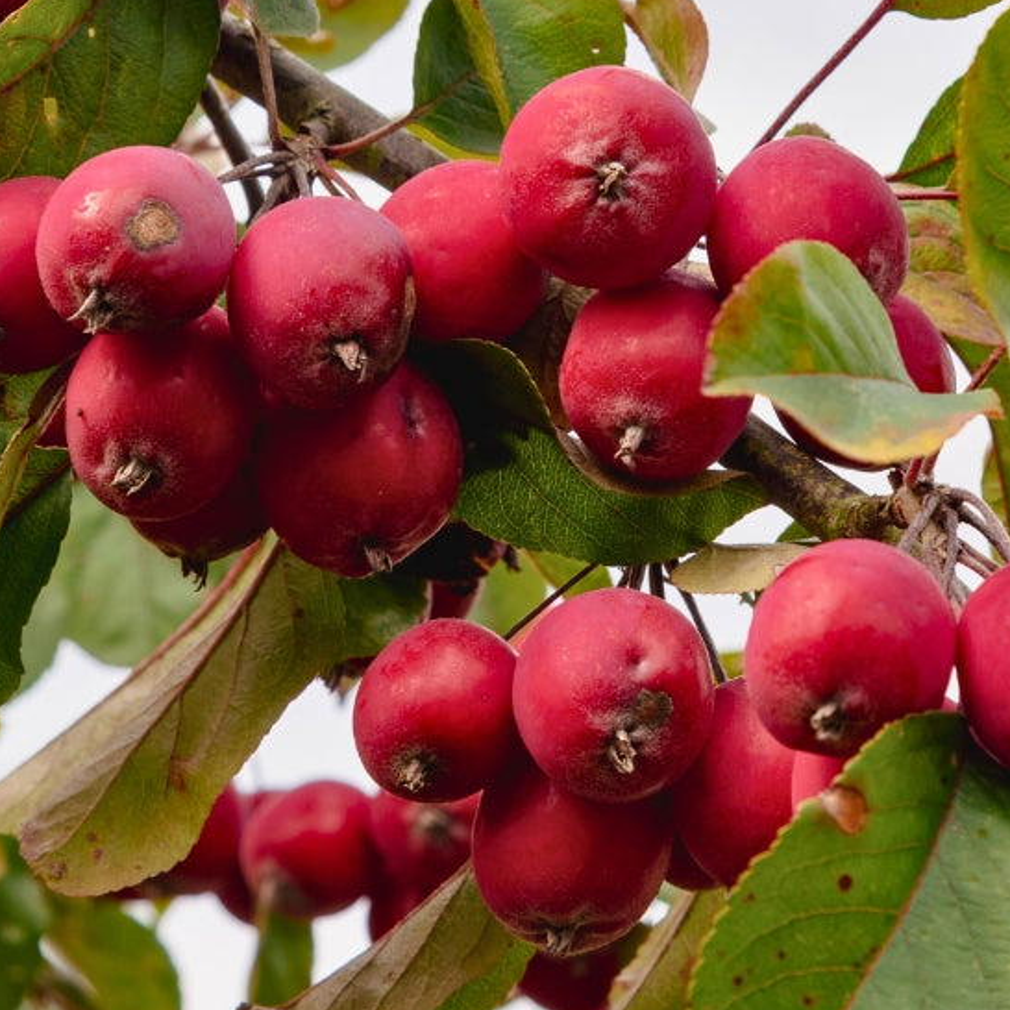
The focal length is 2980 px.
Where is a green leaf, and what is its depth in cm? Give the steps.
Position in the image: (185, 722)
Endpoints: (30, 859), (393, 578)
Size in pixels = √((393 - 30)² + (859 - 578)²) = 459 px
Actual size ≈ 7.1 cm
Distance = focal length × actual size / size in pixels = 2980 × 7.1 / 459 = 46.1 cm
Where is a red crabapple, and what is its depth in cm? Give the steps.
Position in the image: (607, 176)
Endpoints: (589, 69), (626, 285)
Size in pixels = √((626 - 589)² + (285 - 69)²) = 219 px
Actual size ≈ 2.8 cm
Distance = focal length × actual size / size in pixels = 2980 × 2.8 / 219 = 38.1 cm
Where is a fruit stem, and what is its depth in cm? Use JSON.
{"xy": [827, 69], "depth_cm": 42.8}
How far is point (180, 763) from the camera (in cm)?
45.8
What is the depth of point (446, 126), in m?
0.474
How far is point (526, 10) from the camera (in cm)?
46.7
